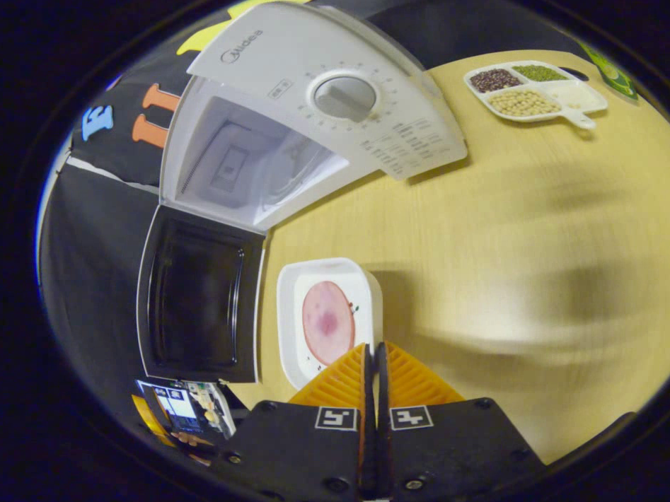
Where along the depth axis is point column 513, row 382, counting from the camera? It's about 10.2 centimetres away.
Of point column 333, row 189 and the white food tray seen at column 325, row 322, which is a longer way from the camera? The more distant is point column 333, row 189.
In terms of distance to the camera, which is greater: point column 457, row 307 or point column 412, row 187? Point column 412, row 187 sits farther back.
